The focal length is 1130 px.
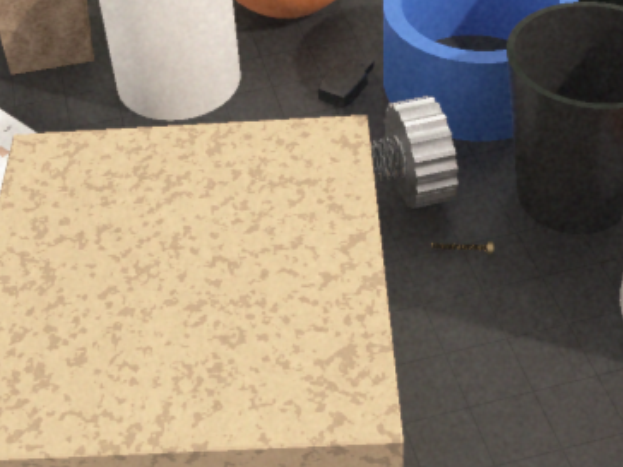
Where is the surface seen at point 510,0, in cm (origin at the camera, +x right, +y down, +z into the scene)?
(10.3, -12.0, 58.3)

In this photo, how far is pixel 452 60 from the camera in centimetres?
51.7

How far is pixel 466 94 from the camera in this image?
1.736 feet

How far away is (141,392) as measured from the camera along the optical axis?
351 millimetres

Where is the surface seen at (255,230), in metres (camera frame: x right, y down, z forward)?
(-0.019, -0.001, 0.395)

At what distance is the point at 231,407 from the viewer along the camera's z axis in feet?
1.136

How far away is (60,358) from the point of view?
0.361m

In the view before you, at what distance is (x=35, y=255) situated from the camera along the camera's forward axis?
391 millimetres

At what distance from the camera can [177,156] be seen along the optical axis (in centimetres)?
42.3

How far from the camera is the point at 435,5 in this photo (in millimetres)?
587

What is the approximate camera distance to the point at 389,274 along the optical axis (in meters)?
0.494
